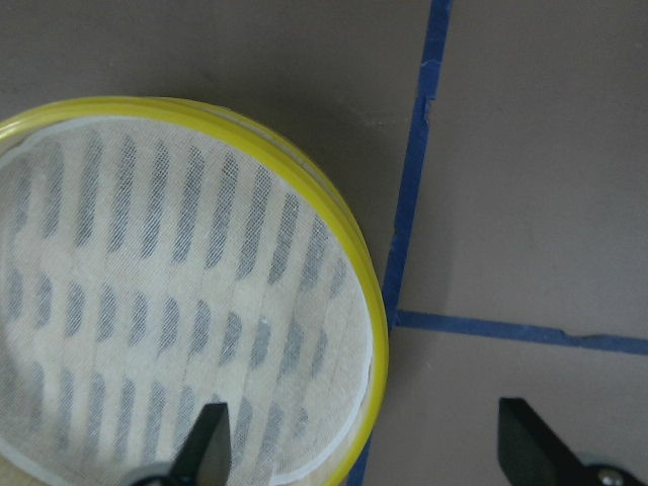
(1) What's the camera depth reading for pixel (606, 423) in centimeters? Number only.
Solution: 28.5
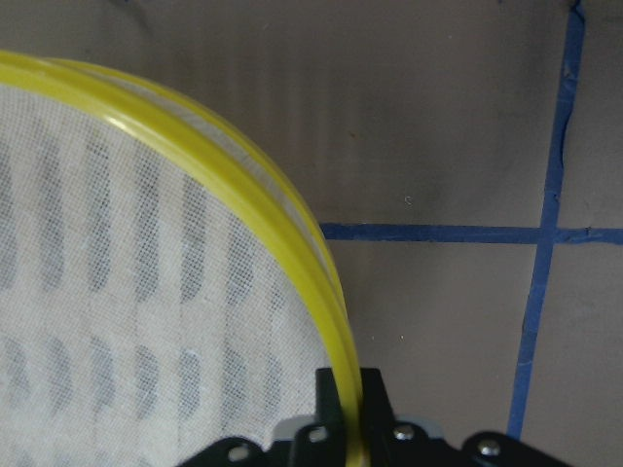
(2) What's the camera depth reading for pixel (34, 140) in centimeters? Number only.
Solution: 13.9
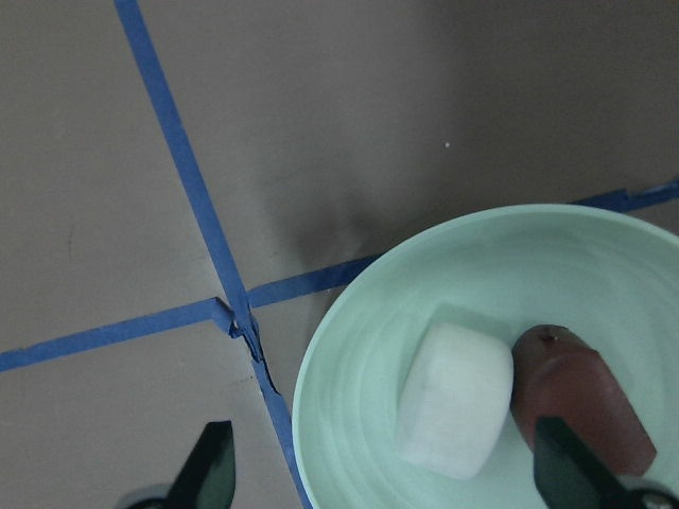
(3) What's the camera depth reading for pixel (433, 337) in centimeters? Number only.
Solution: 20.4
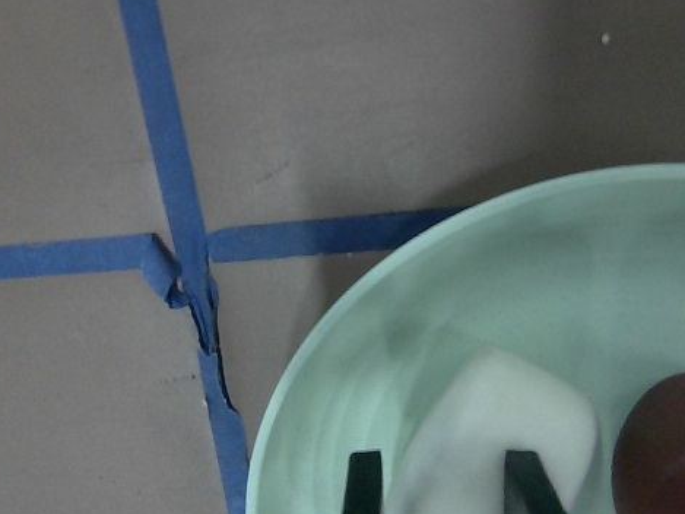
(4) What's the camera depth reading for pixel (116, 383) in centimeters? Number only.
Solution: 20.7
